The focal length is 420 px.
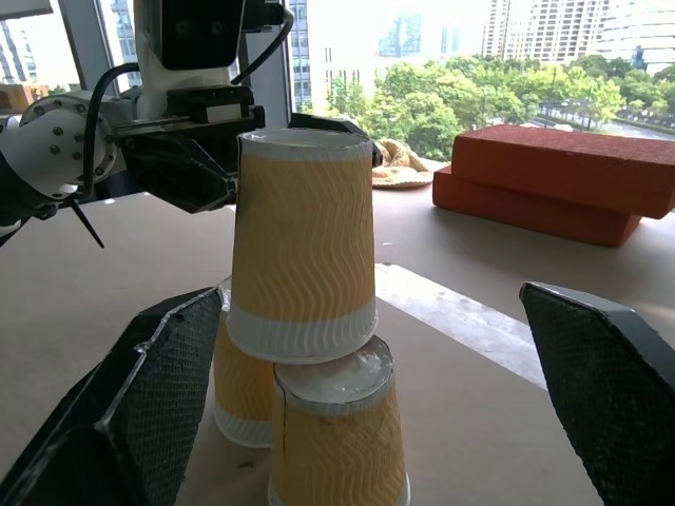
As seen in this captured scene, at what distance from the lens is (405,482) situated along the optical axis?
19.3 centimetres

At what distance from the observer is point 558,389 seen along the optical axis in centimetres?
8.5

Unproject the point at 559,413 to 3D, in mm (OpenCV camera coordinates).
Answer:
(47, 33, 86)

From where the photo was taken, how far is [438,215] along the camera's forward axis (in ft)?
1.72

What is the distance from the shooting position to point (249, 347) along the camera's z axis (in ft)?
0.54

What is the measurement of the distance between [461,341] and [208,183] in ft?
0.72

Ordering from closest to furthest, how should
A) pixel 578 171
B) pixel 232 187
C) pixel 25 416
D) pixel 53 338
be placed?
pixel 232 187 < pixel 25 416 < pixel 53 338 < pixel 578 171

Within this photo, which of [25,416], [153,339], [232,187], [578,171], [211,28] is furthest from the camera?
[578,171]

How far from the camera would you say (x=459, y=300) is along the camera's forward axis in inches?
13.68

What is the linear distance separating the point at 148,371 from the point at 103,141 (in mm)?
258

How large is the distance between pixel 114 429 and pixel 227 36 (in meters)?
0.20

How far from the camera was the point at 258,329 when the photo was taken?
160 mm

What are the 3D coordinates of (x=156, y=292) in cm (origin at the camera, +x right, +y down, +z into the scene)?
(-16.5, 3.7, 39.1)

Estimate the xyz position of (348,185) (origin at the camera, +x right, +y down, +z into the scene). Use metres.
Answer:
(0.006, -0.024, 0.149)

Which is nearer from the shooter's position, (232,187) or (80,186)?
(232,187)

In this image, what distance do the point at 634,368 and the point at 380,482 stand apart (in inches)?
5.06

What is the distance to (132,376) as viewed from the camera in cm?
6.2

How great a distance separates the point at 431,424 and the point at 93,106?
0.909 feet

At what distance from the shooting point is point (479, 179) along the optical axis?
494 mm

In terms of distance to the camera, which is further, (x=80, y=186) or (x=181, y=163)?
(x=80, y=186)

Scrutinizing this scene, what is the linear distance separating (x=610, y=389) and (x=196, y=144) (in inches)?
6.11

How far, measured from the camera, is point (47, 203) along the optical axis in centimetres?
28.7

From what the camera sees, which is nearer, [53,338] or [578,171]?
[53,338]
